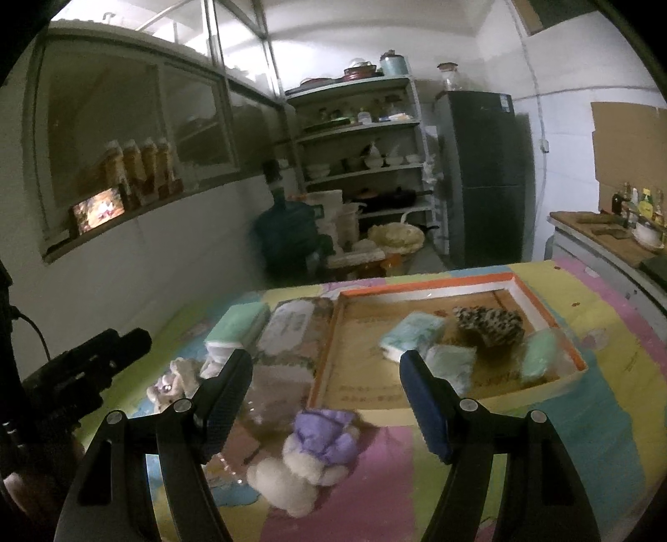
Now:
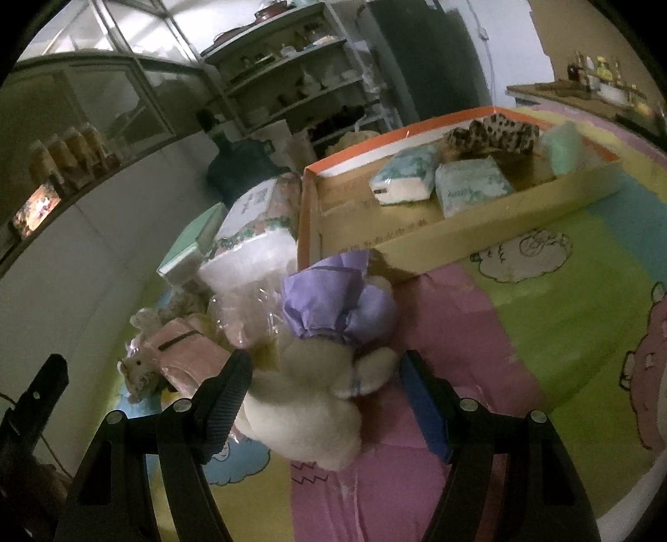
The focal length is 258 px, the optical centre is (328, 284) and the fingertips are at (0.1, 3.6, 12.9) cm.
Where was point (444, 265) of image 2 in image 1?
[400, 426]
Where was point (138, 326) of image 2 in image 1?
[175, 372]
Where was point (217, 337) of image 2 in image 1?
[244, 416]
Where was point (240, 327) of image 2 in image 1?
[260, 414]
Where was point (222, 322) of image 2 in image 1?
[249, 406]
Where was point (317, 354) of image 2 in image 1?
[305, 461]
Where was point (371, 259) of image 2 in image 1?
[353, 419]
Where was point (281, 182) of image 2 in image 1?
[316, 313]
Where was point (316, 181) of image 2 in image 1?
[345, 304]
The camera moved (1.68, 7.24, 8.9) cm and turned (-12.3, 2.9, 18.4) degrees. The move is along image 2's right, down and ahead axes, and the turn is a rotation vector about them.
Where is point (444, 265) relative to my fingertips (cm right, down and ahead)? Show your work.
Same point in image 1: (400, 426)
Lens distortion: too large to triangulate
Depth by eye ≈ 14.7 cm
Right of the camera ≈ 7.2 cm
Down from the camera ≈ -1.2 cm
From the fingertips = (right, down, depth) − fingertips = (7.2, -1.2, 14.7) − (0.1, 3.6, 12.9) = (7.1, -4.8, 1.8) cm
Is that point where the fingertips would close? no
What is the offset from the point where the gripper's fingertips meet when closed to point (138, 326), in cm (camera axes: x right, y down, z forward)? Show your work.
Same point in image 1: (175, 372)
Lens distortion: too large to triangulate
Depth by eye ≈ 21.0 cm
Right of the camera ≈ -19.6 cm
Down from the camera ≈ 4.3 cm
From the fingertips = (right, down, depth) − fingertips = (-19.6, 4.3, 21.0) − (0.1, 3.6, 12.9) = (-19.7, 0.7, 8.1) cm
Is that point where the fingertips would close? no
